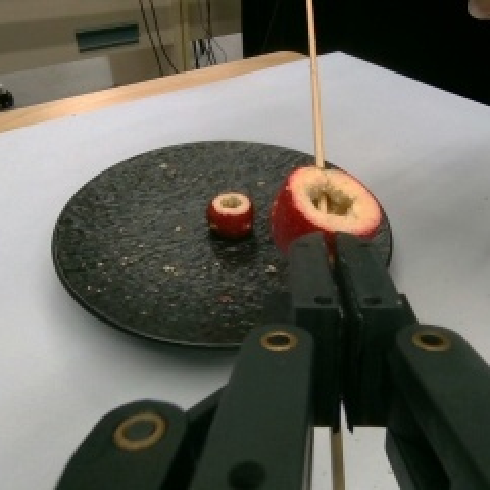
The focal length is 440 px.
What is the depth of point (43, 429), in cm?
19.4
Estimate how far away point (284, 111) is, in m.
0.477
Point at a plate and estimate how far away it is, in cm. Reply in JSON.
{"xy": [174, 282], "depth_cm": 25.2}
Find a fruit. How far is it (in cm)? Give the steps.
Location: (227, 211)
Edges: (207, 215), (252, 215)
Size in the image = 252 − 207 = 45 px
Physical size ≈ 2.8 cm
Depth = focal length × physical size ÷ size in the image = 440 × 2.8 ÷ 45 = 27.4 cm
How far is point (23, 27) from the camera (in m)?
1.220
